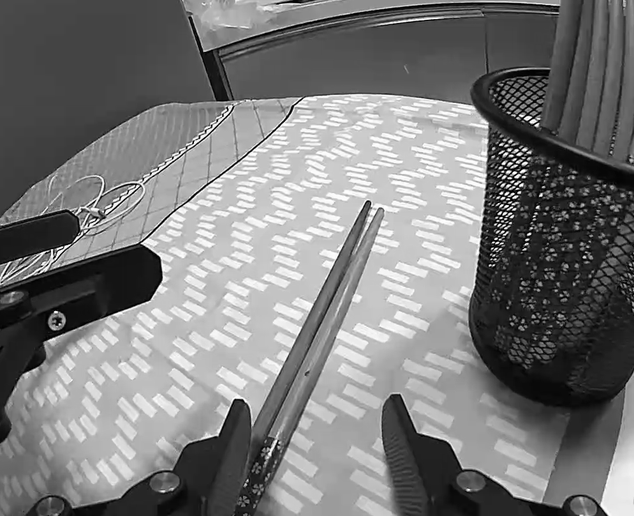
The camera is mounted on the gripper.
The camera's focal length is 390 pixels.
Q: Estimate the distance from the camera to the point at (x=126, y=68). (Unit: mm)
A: 565
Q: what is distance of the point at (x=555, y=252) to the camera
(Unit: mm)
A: 92
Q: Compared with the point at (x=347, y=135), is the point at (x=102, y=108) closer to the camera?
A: Nope
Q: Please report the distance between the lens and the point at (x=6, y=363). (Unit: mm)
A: 61
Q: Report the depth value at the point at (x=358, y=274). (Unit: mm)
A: 189
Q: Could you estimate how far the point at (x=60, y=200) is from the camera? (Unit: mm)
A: 364
